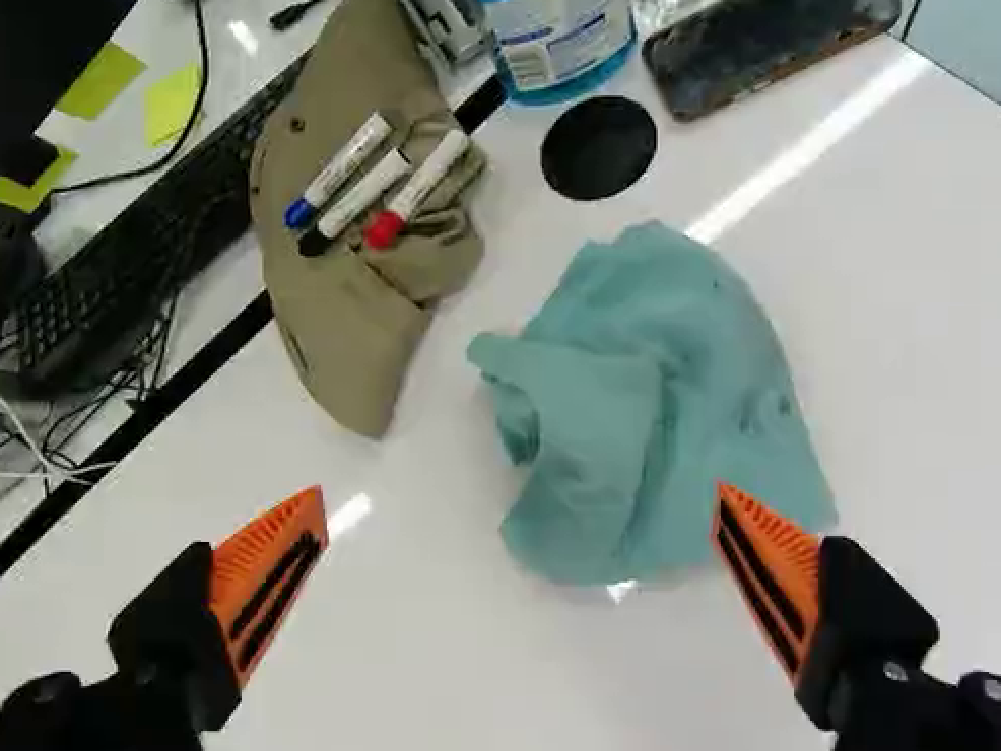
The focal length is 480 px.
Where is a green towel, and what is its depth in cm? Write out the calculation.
Location: (664, 421)
Endpoints: (586, 243), (684, 572)
Size in the image = √((684 - 586)² + (572 - 243)²) = 343 px
True size ≈ 22.7 cm
Distance from the camera = focal length · true size / size in the image = 480 · 22.7 / 343 = 31.8 cm
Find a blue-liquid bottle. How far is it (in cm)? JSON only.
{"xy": [551, 11], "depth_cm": 32.0}
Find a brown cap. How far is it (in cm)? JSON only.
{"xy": [388, 321], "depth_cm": 37.6}
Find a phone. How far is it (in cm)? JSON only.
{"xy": [774, 33], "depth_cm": 34.0}
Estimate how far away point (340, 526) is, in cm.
38.2
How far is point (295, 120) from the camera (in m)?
0.416
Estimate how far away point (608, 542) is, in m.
0.291
